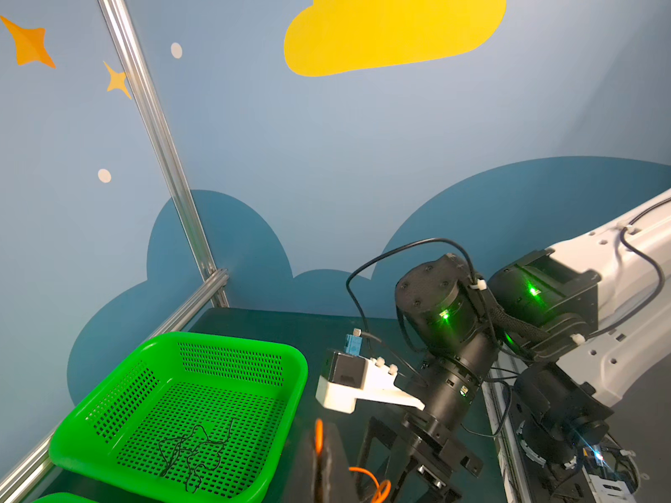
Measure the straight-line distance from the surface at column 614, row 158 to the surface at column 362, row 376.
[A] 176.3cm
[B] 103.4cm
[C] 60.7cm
[C]
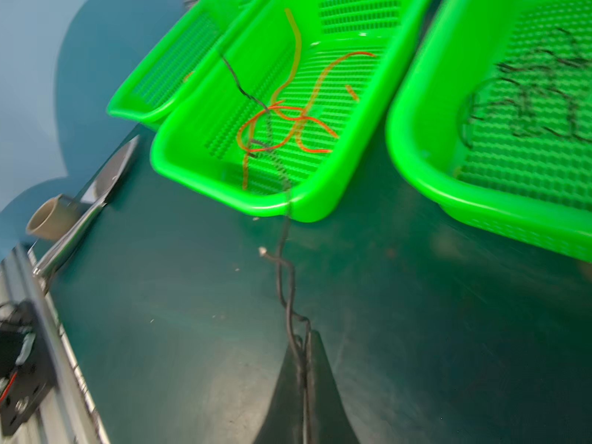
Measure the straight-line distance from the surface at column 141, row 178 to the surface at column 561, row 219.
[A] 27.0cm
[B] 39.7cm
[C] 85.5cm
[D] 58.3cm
[D]
